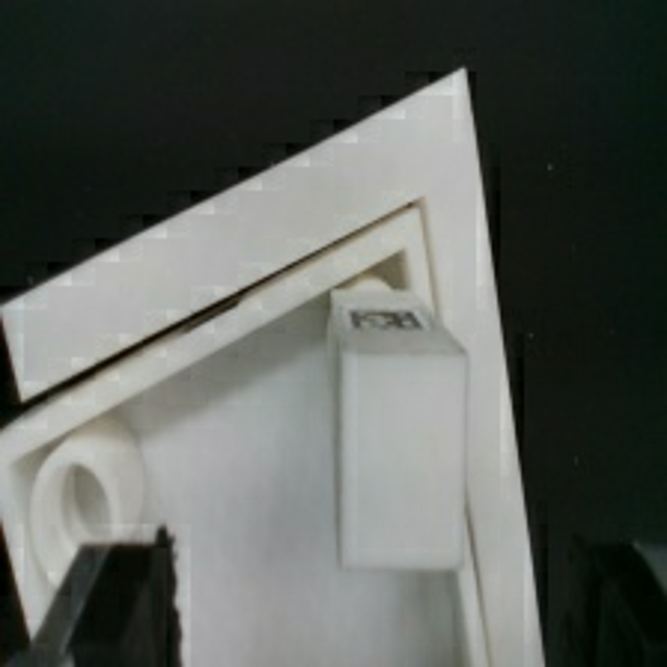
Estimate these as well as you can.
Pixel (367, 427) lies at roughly 112mm from the camera.
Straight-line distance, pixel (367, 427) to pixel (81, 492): 142mm.
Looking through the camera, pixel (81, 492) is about 194mm away.
